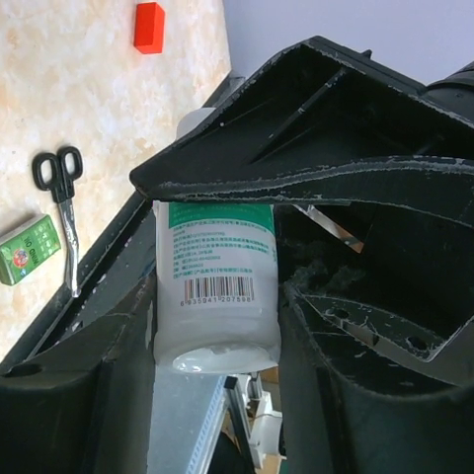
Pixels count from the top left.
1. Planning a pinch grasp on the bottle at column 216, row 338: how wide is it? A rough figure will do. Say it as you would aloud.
Thirty-eight millimetres.
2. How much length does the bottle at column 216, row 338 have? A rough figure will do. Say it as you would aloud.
Fifty-four millimetres.
